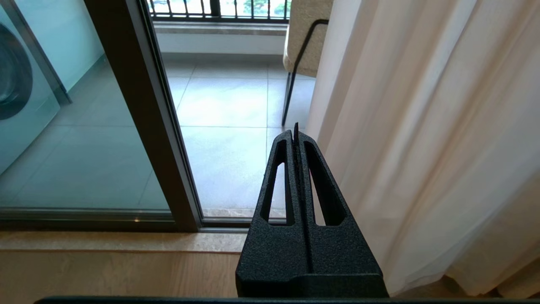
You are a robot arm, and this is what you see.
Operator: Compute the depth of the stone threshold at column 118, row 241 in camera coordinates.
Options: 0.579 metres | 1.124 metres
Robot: 1.124 metres
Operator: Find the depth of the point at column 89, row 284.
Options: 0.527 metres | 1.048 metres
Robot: 1.048 metres
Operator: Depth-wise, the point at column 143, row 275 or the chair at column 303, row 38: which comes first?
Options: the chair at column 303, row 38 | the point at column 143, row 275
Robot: the point at column 143, row 275
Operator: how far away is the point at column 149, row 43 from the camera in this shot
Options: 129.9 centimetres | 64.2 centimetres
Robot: 64.2 centimetres
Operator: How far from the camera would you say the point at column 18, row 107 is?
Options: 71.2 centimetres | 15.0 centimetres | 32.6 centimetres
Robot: 71.2 centimetres
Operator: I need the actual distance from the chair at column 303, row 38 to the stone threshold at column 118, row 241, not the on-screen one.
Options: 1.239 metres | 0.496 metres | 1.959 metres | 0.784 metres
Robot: 1.239 metres
